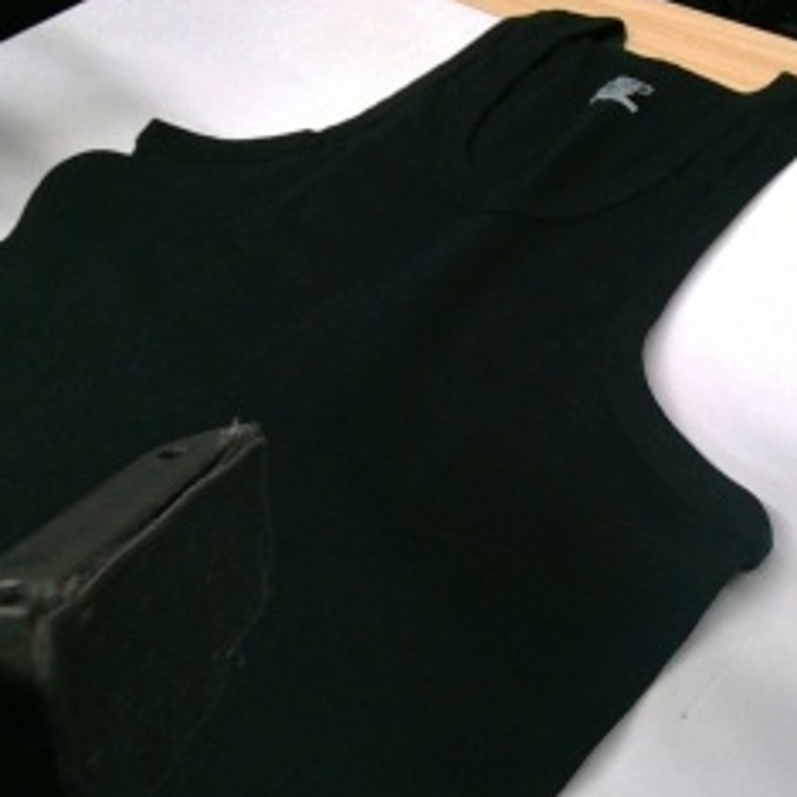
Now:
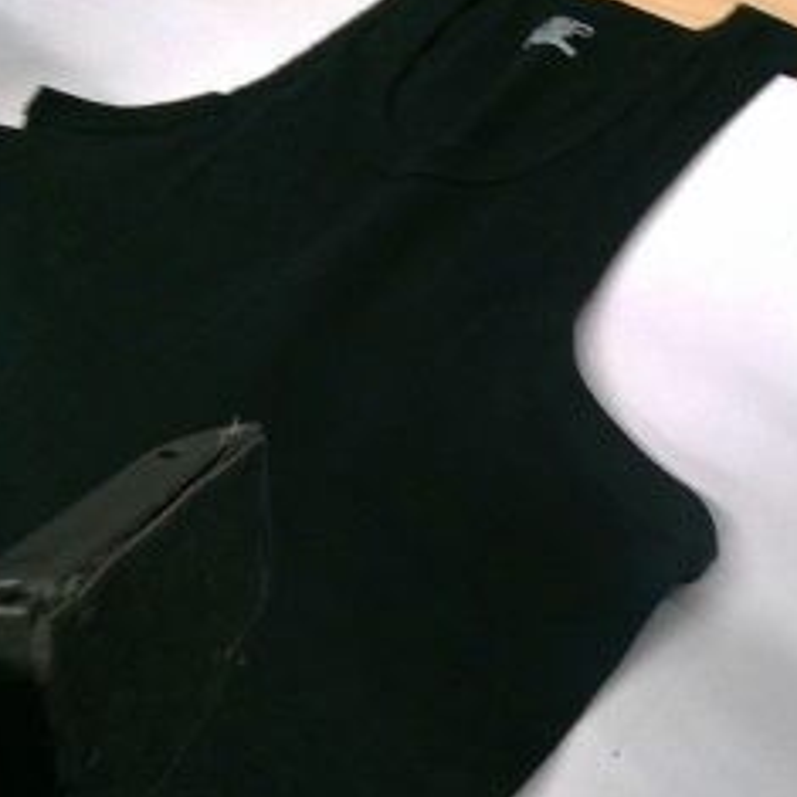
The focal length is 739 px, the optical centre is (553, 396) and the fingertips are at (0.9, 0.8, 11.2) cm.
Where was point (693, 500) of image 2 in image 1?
[751, 500]
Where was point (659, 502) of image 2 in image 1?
[721, 501]
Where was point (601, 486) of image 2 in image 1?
[670, 487]
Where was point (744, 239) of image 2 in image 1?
[791, 279]
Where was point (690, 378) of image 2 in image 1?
[744, 397]
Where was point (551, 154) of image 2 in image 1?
[617, 198]
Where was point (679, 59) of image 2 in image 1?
[731, 119]
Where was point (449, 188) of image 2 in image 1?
[526, 224]
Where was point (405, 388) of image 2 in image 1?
[491, 397]
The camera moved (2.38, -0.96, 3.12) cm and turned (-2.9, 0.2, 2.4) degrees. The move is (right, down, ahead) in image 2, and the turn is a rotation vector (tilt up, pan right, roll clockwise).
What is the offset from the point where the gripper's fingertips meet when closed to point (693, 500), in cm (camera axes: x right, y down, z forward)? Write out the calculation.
Same point in image 1: (751, 500)
Lens distortion: small
Without the rotation = (751, 500) rotated by (2.9, -0.2, -2.4) degrees = (751, 454)
Parallax in x = 751 - 693 = 58 px
Pixels from centre = 751 - 553 = 198 px
Depth = (focal length × move right - pixels from centre × move ahead) / parallax = (739 × 2.38 - 198 × 3.12) / 58 = (1758.82 - 617.76) / 58 = 1141.06 / 58 = 19.7 cm
Right of the camera = (x - centre x) × depth / focal length = (693 - 553) × 19.7 / 739 = 3.7 cm
Down from the camera = (y - centre y) × depth / focal length = (500 - 396) × 19.7 / 739 = 2.8 cm
From the fingertips = (right, down, depth) - fingertips = (3.7, 2.8, 19.7) - (0.9, 0.8, 11.2) = (2.8, 2.0, 8.5) cm
Between the fingers? no
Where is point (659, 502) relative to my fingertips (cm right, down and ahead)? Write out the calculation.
Same point in image 1: (721, 501)
Lens distortion: small
Without the rotation = (721, 501) rotated by (2.9, -0.2, -2.4) degrees = (721, 456)
Parallax in x = 721 - 659 = 62 px
Pixels from centre = 721 - 553 = 168 px
Depth = (focal length × move right - pixels from centre × move ahead) / parallax = (739 × 2.38 - 168 × 3.12) / 62 = (1758.82 - 524.16) / 62 = 1234.66 / 62 = 19.9 cm
Right of the camera = (x - centre x) × depth / focal length = (659 - 553) × 19.9 / 739 = 2.9 cm
Down from the camera = (y - centre y) × depth / focal length = (502 - 396) × 19.9 / 739 = 2.9 cm
From the fingertips = (right, down, depth) - fingertips = (2.9, 2.9, 19.9) - (0.9, 0.8, 11.2) = (2.0, 2.1, 8.7) cm
Between the fingers? no
